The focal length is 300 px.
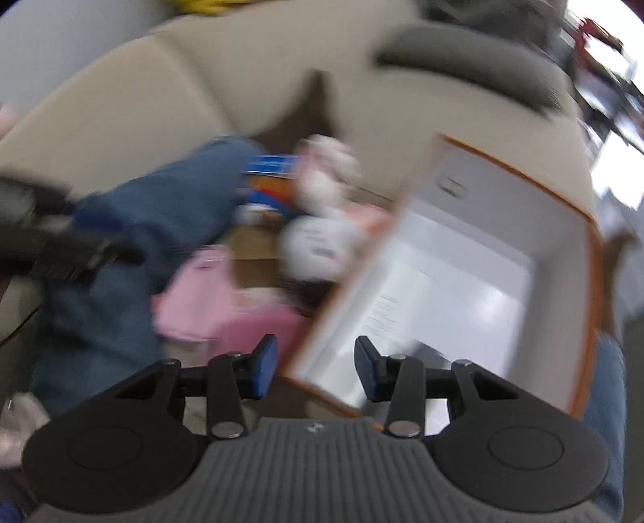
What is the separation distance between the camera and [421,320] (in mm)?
300

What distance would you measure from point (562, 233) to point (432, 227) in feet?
0.58

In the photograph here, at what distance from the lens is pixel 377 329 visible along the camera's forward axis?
26.9cm

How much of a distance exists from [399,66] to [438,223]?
588mm

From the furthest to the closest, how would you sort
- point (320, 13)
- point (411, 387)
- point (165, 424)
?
point (320, 13)
point (411, 387)
point (165, 424)

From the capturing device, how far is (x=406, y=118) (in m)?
0.51

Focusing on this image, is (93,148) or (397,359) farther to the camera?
(93,148)

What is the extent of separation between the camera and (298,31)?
472 mm

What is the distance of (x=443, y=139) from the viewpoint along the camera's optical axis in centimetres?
28.7

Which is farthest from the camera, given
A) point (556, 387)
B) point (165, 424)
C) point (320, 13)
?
point (320, 13)

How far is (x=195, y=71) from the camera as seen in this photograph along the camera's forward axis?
36.1cm

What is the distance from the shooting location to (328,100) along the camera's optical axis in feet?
1.72

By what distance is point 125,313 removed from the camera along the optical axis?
244 millimetres

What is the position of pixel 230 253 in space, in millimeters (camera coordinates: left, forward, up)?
(90, 297, 17)

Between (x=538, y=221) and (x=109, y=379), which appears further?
(x=538, y=221)

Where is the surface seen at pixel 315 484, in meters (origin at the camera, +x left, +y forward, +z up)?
(0.001, 0.039, -0.035)

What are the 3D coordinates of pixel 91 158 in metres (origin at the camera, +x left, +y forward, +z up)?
(0.300, 0.287, 0.147)

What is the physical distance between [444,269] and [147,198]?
35.1cm

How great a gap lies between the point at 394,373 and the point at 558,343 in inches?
10.01

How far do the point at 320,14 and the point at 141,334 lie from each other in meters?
0.72

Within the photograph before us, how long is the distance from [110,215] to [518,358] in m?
0.47

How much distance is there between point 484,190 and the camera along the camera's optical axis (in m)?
0.31

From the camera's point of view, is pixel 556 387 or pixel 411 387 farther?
pixel 556 387
